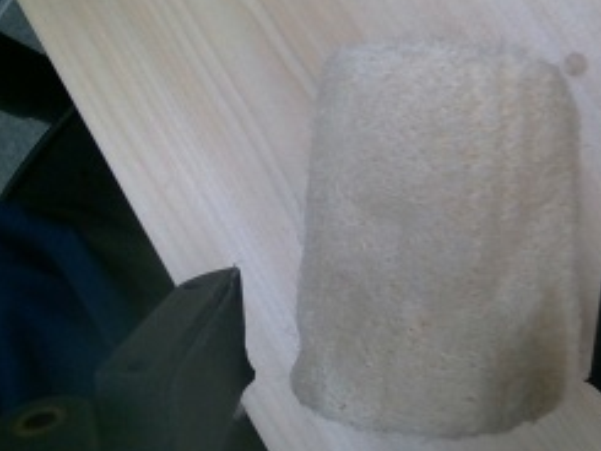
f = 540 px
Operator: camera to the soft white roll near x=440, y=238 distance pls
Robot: 4.0 inches
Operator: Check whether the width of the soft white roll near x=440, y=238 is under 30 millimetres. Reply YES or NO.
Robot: NO
